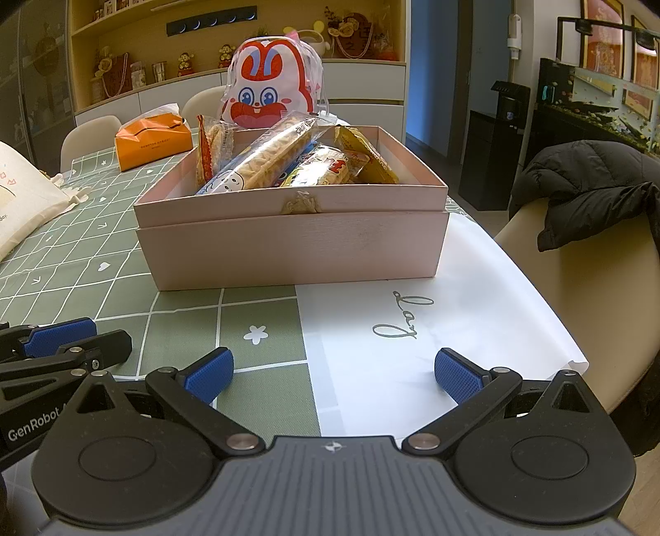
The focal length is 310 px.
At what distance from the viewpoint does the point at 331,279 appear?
0.665 feet

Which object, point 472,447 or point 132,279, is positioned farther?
point 132,279

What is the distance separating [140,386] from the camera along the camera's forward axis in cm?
7.4

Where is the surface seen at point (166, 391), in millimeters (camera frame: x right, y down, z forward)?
(-45, 30, 69)

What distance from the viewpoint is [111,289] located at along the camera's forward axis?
19.7 centimetres

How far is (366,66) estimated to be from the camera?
1146 millimetres

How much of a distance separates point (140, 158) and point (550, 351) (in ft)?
2.103

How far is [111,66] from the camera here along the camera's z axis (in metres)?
1.023

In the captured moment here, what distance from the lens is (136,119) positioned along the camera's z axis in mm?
452

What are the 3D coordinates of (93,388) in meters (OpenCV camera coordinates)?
(-0.067, 0.031, 0.063)

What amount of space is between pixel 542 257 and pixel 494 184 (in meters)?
1.835

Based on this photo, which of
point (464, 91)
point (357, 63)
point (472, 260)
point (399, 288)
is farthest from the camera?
point (464, 91)

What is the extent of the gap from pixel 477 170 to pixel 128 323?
234.0 centimetres

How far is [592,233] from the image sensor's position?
344 millimetres

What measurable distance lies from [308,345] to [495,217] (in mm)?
2264

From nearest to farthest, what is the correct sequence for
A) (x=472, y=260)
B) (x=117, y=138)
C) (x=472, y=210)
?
(x=472, y=260) → (x=117, y=138) → (x=472, y=210)

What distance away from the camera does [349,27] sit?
46.44 inches

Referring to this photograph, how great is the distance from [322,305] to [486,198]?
2265mm

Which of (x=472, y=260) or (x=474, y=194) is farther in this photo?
(x=474, y=194)

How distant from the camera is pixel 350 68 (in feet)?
3.760

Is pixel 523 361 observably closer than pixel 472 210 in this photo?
Yes

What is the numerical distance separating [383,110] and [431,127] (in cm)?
203.3

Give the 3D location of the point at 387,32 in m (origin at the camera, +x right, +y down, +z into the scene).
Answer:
(0.262, -1.199, 1.129)
